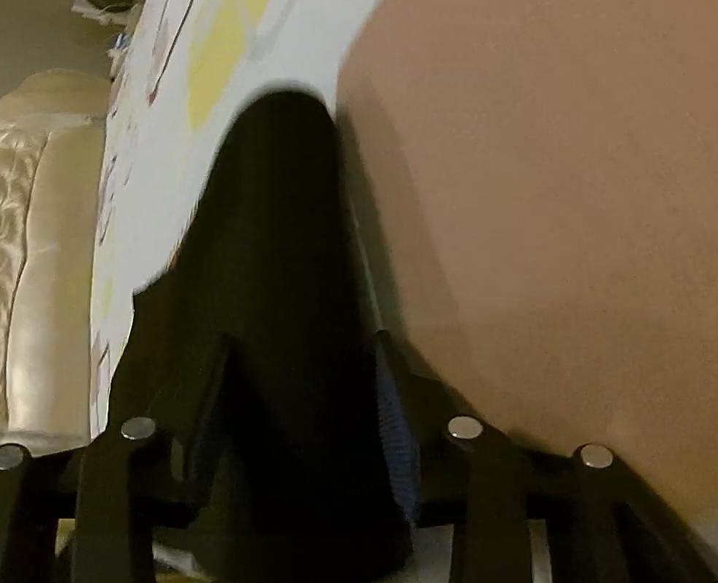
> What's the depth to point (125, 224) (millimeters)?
691 mm.
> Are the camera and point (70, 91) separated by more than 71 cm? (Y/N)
Y.
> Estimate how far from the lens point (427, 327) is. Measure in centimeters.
The depth is 12 cm.
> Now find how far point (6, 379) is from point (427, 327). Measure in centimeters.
It's about 137 cm.
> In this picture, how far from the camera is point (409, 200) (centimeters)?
Around 13 cm.
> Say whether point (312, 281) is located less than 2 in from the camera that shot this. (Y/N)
N.
